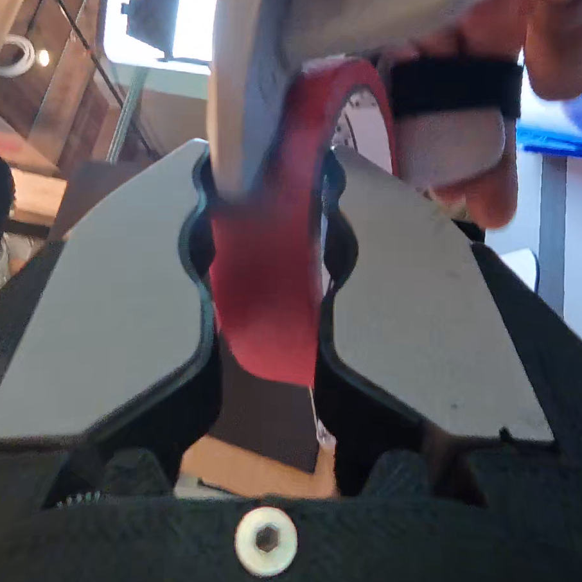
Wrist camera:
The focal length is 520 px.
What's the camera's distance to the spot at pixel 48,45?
About 156.8 inches.
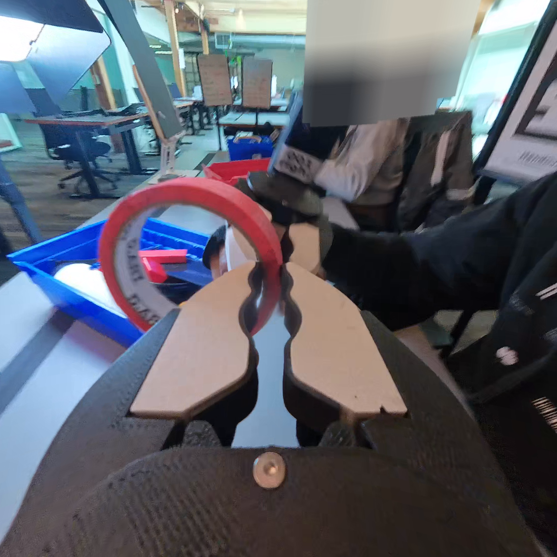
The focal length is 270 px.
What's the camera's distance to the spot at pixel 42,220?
About 97.7 inches.
